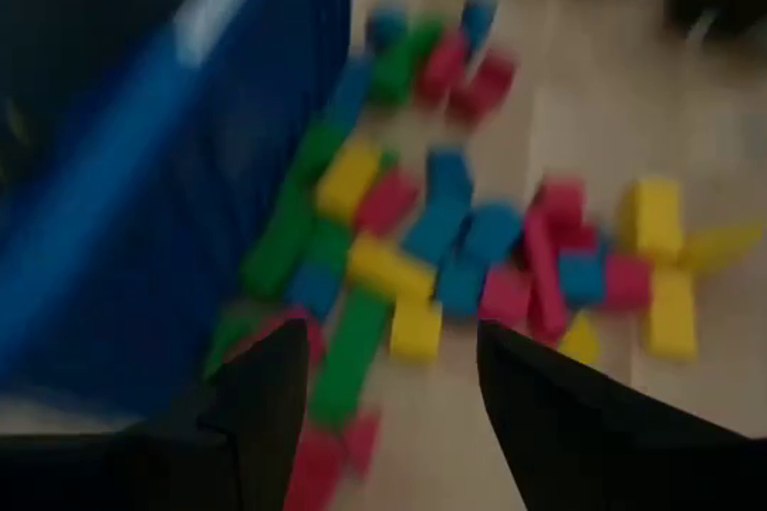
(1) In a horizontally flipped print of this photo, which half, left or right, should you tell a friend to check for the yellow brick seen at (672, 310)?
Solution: left
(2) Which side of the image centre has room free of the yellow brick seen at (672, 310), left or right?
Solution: left
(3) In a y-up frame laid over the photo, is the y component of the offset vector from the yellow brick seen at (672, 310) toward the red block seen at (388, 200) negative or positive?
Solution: positive
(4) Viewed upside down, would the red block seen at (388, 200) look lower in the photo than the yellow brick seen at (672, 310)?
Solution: yes
